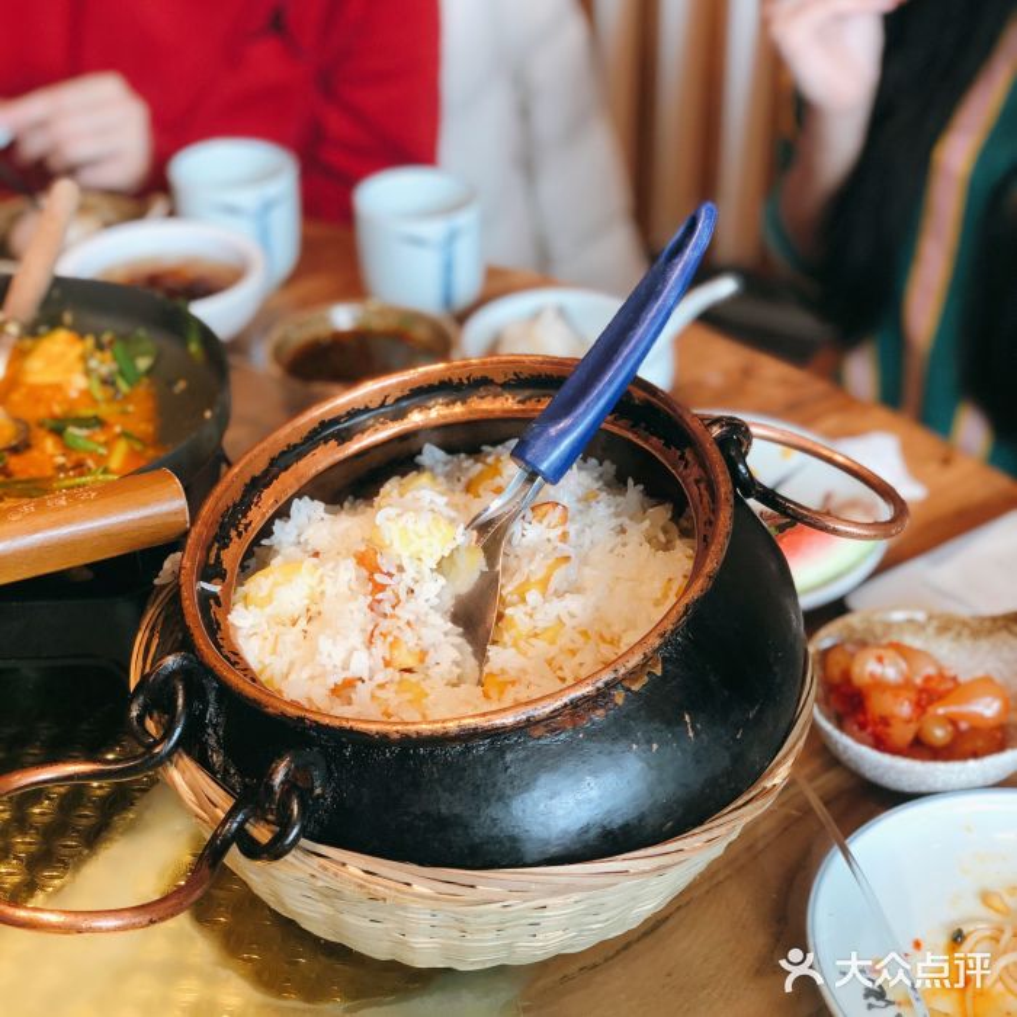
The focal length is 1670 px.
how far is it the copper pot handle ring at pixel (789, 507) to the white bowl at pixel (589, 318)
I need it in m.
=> roughly 0.330 m
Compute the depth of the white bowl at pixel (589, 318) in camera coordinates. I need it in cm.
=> The white bowl at pixel (589, 318) sits about 89.2 cm away.
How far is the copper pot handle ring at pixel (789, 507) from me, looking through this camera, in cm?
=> I'd estimate 58.2 cm.
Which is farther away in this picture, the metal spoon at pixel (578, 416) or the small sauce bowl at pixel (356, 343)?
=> The small sauce bowl is the more distant one.
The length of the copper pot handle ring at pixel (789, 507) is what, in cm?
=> Around 8.0 cm, longest side.
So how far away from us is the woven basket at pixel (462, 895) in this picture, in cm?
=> Roughly 49.8 cm.
